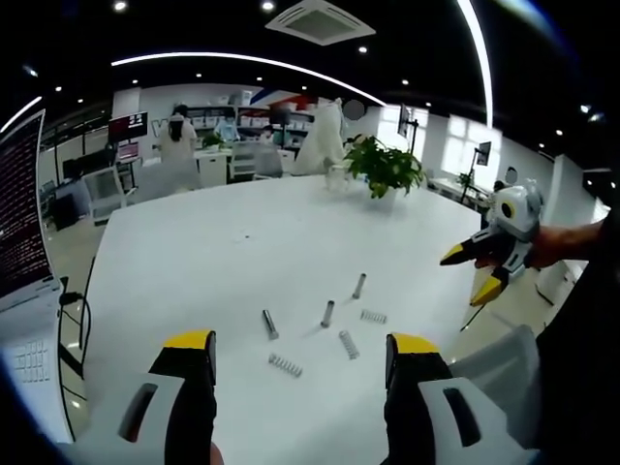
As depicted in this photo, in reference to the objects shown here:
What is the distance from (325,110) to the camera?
1.36m

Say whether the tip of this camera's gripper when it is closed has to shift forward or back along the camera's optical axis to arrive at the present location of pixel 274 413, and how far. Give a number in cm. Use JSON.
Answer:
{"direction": "forward", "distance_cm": 8.1}

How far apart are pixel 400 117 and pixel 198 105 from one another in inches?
196.63

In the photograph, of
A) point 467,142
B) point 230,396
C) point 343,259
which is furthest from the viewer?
point 467,142

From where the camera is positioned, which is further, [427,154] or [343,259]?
[427,154]

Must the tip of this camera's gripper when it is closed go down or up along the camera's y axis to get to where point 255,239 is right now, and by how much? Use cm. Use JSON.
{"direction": "up", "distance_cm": 6.5}

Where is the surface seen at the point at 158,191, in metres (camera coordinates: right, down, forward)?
(-0.863, -0.298, 0.956)

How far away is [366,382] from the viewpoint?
24.4 cm

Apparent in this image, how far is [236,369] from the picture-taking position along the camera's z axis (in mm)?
247

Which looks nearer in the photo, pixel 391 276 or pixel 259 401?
pixel 259 401

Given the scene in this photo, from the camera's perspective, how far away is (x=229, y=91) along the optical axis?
13.869ft

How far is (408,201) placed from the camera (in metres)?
1.17

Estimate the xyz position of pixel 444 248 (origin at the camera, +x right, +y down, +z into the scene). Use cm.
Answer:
(53.2, 2.5, 65.5)

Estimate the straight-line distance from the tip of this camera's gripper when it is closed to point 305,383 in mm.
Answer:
190

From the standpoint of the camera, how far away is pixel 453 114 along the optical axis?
353.6cm

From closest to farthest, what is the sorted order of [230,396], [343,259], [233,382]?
[230,396]
[233,382]
[343,259]

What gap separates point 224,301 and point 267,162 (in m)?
2.53

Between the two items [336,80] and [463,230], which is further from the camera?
[336,80]

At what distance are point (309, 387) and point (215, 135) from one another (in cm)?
379.2

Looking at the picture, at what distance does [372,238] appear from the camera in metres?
0.65

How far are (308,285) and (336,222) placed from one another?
0.36 metres

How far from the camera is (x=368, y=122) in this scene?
553.8cm

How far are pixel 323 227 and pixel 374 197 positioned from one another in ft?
1.16

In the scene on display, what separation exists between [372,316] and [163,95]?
20.343 ft

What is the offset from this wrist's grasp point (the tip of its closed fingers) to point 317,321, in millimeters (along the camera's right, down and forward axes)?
(18, 83, 233)

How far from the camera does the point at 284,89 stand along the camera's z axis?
4.89 meters

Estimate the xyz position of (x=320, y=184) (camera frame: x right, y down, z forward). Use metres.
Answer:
(0.093, -0.355, 1.230)
